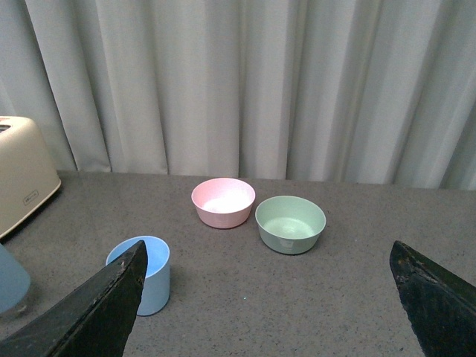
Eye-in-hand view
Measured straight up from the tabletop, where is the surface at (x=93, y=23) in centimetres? Its height is 32.8 centimetres.
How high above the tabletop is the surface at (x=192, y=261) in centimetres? Its height is 0.0 centimetres.
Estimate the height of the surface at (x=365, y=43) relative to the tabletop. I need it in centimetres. It's 29.6 centimetres up.
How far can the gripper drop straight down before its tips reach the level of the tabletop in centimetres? The drop is 28.2 centimetres.
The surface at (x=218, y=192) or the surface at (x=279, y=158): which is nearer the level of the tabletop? The surface at (x=218, y=192) is lower.
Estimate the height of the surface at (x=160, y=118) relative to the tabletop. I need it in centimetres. Its height is 13.9 centimetres.
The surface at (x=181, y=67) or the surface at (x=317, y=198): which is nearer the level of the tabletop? The surface at (x=317, y=198) is lower.
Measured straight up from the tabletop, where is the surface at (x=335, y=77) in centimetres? It's 23.6 centimetres up.
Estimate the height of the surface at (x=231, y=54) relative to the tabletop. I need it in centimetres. Its height is 27.5 centimetres.
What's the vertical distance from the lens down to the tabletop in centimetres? It's 35.2 centimetres up.
